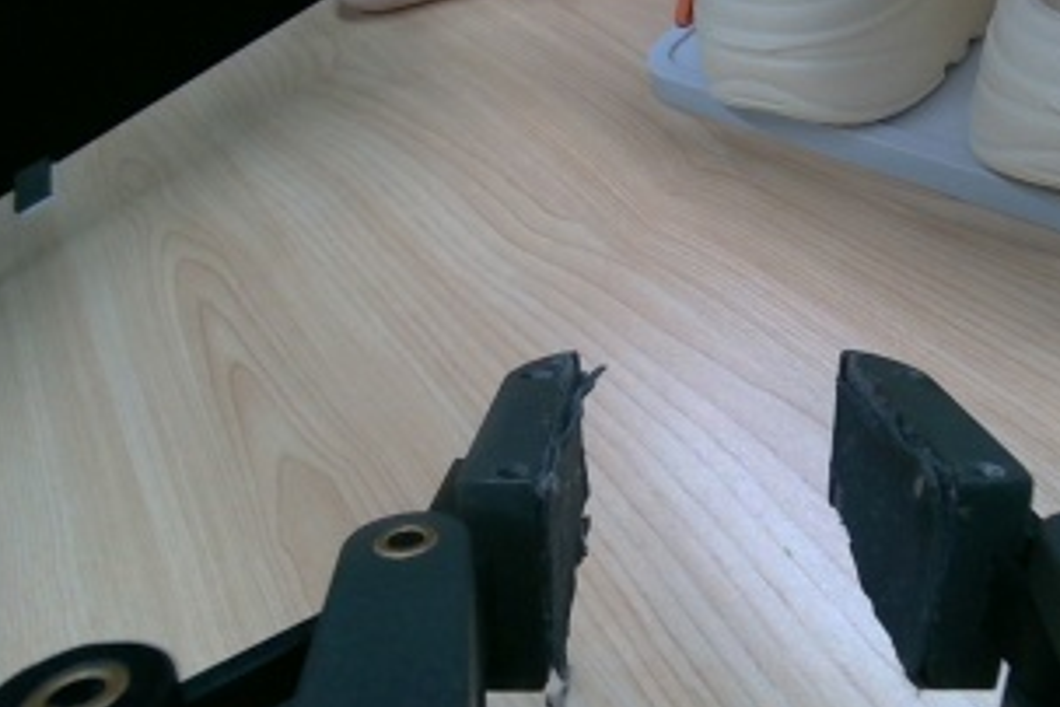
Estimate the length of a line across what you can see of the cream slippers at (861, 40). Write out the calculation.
Physical span: about 9.0 cm
Edge pixels: (701, 40), (970, 40)
Span in the image = 970 - 701 = 269 px
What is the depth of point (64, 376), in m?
0.313
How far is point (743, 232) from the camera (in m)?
0.257
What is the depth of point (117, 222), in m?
0.378
